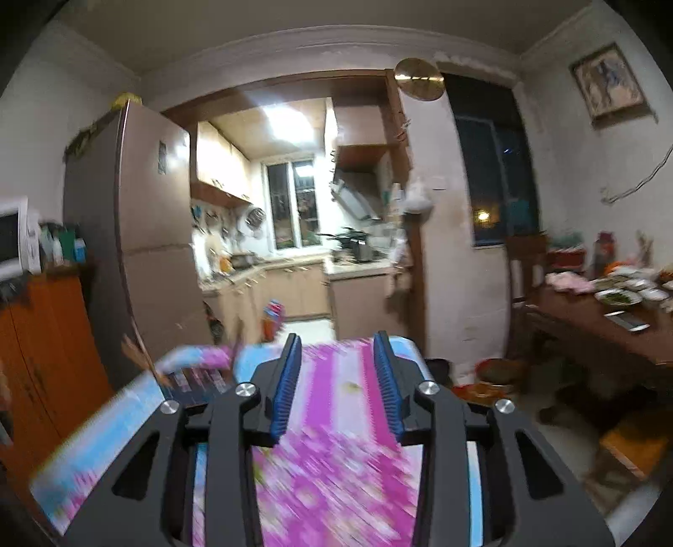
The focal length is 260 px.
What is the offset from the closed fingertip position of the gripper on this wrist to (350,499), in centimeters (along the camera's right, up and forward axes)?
(1.5, -25.2, 11.5)

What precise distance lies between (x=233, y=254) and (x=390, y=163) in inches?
86.63

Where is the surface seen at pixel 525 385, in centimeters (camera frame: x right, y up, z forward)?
(118.1, -67.0, 120.2)

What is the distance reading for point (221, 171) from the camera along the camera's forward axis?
2275 millimetres

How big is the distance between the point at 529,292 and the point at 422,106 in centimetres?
147.6

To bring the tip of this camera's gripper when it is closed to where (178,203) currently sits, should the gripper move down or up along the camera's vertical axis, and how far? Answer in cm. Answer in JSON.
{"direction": "up", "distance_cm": 43.4}

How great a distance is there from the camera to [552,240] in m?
1.391

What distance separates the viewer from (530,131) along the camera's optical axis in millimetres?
1444

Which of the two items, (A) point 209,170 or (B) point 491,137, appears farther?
(A) point 209,170

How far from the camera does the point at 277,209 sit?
3598mm

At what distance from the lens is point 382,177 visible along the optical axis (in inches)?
82.12

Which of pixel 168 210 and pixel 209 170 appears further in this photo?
pixel 209 170

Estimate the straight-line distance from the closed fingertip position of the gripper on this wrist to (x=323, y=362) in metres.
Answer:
0.553

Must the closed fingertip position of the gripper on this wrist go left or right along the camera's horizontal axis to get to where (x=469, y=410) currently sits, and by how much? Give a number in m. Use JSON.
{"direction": "right", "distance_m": 0.042}

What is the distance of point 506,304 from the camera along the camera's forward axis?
157.1cm

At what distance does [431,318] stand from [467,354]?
1.448ft

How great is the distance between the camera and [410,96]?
131.8cm

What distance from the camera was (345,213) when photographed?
349.3cm

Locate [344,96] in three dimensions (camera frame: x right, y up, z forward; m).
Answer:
(0.047, 1.332, 1.555)

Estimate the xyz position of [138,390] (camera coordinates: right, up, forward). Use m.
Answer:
(-0.547, -0.307, 0.498)

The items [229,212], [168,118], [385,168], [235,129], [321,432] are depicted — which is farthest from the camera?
[229,212]

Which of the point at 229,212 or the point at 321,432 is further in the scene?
the point at 229,212

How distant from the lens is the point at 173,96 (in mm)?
1208

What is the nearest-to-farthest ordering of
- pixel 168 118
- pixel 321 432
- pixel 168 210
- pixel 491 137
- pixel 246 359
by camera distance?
1. pixel 321 432
2. pixel 246 359
3. pixel 168 210
4. pixel 168 118
5. pixel 491 137

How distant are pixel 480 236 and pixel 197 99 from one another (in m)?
2.152

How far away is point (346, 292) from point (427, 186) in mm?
883

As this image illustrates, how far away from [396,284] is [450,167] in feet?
2.730
